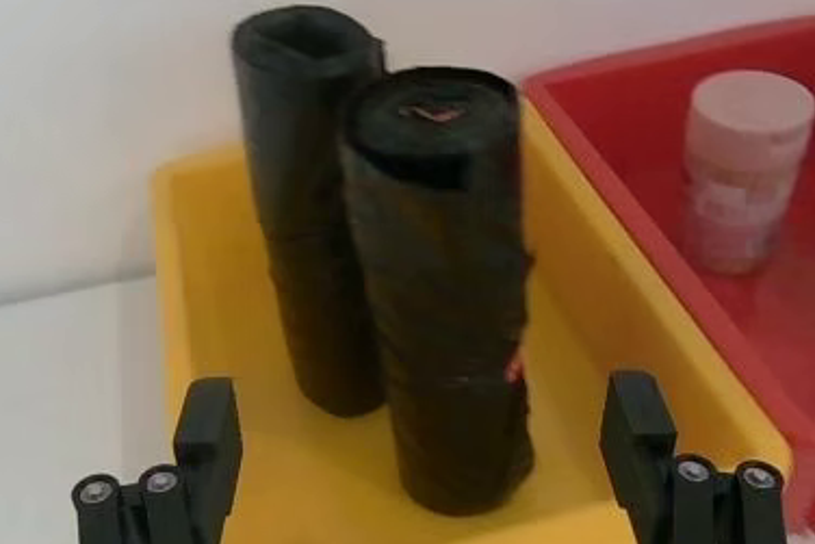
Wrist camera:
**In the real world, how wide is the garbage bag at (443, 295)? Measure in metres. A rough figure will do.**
roughly 0.05 m

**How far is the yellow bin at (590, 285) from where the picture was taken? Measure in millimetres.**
Somewhere near 358 mm.

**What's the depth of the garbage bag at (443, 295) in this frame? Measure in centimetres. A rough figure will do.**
About 24 cm from the camera.

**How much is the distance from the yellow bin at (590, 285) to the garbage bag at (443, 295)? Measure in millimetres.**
About 134 mm apart.

